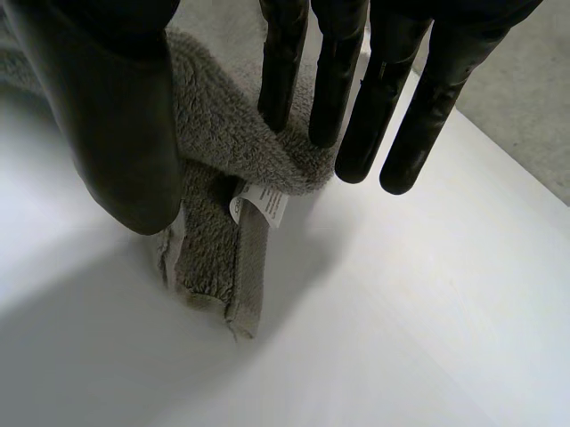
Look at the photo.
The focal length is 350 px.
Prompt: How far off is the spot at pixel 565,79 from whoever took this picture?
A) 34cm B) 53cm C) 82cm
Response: B) 53cm

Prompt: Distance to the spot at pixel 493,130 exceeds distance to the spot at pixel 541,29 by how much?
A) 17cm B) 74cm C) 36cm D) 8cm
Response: D) 8cm

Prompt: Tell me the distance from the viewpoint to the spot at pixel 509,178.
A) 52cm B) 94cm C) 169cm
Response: A) 52cm

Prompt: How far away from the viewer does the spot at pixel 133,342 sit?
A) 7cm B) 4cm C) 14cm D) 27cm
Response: C) 14cm

